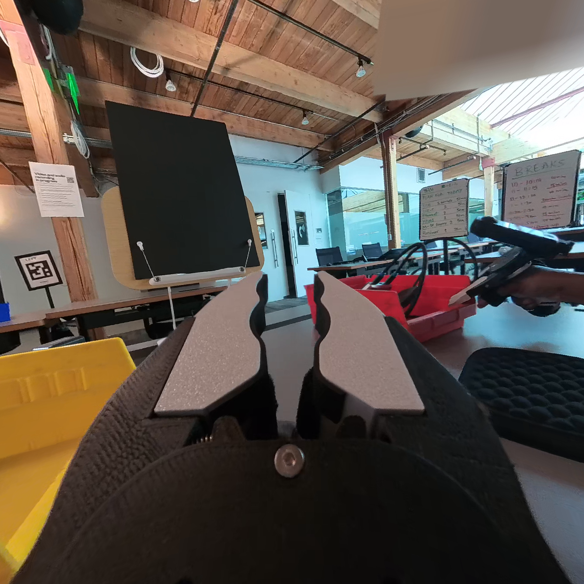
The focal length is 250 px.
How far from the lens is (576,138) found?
4.340 metres

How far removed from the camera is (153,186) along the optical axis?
0.571 m

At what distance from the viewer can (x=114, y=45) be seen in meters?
2.725

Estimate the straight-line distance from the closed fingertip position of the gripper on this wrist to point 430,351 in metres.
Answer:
0.351

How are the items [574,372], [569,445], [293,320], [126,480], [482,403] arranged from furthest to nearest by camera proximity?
[293,320]
[574,372]
[482,403]
[569,445]
[126,480]

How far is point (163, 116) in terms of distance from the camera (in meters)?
0.629

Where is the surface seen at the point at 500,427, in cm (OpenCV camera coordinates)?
(17.8, 11.6, 21.0)

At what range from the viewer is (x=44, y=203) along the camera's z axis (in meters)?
2.047

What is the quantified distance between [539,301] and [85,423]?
0.657 meters

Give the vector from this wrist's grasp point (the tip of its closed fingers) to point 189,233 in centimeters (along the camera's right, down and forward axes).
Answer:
(-24.4, -13.1, 44.1)

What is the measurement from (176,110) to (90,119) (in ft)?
4.874

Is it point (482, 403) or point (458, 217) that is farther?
point (458, 217)

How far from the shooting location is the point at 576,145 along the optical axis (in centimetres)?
440.8

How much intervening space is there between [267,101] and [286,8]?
4.717 feet

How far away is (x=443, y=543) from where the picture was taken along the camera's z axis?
0.129ft

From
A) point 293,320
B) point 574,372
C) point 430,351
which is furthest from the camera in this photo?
point 293,320

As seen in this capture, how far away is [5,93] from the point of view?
2.778 meters

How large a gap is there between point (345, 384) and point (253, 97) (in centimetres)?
489.1

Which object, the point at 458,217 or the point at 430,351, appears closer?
the point at 430,351

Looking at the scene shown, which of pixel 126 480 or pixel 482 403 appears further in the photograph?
pixel 482 403

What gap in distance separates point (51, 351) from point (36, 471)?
0.360ft

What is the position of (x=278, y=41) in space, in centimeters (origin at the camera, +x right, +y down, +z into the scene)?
(-16.4, -297.7, 290.8)

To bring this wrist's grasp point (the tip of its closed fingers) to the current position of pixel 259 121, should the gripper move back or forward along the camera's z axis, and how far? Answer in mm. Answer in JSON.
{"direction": "forward", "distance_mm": 4305}

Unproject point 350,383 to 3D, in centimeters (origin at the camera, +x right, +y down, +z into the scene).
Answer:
(1.6, 2.6, 6.9)

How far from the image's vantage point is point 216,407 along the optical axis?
0.063 metres

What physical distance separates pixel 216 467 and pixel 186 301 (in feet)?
6.187

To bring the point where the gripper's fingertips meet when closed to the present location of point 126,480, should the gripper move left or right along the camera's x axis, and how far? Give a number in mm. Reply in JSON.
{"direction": "left", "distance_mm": 33}
